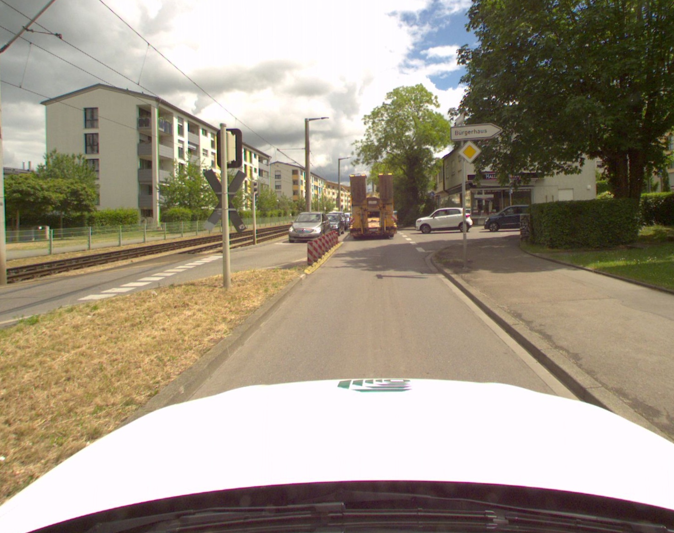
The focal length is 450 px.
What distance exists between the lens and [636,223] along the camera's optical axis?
15078 mm

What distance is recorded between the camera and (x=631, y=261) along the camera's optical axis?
9118mm

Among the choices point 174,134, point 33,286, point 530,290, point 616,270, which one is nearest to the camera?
point 530,290

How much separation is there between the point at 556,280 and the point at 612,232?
6337 millimetres

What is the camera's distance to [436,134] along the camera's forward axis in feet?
112

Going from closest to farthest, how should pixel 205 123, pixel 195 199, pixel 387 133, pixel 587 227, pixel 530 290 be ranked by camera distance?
pixel 530 290 < pixel 587 227 < pixel 387 133 < pixel 195 199 < pixel 205 123

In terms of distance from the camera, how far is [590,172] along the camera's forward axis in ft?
107

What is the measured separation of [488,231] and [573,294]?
21.5 m

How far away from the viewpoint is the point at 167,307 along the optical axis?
23.1 ft

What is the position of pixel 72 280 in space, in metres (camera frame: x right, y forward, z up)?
(-6.21, 11.15, -0.26)

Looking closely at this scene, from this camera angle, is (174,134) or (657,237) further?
(174,134)

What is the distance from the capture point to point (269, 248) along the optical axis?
1976 centimetres

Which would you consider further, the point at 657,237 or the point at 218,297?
the point at 657,237

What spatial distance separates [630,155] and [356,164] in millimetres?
30704

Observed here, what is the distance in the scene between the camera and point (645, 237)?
13203 millimetres

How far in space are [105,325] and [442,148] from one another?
32.1 m

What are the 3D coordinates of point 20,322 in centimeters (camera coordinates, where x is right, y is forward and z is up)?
(-430, 658, -70)

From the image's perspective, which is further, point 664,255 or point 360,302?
point 664,255

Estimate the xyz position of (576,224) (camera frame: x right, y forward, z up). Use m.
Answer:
(7.23, 12.83, 1.25)

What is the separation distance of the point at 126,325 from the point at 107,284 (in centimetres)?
472

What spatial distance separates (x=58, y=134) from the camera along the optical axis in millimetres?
48559

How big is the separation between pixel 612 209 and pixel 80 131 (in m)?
51.7

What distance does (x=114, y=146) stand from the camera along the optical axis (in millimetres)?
47983
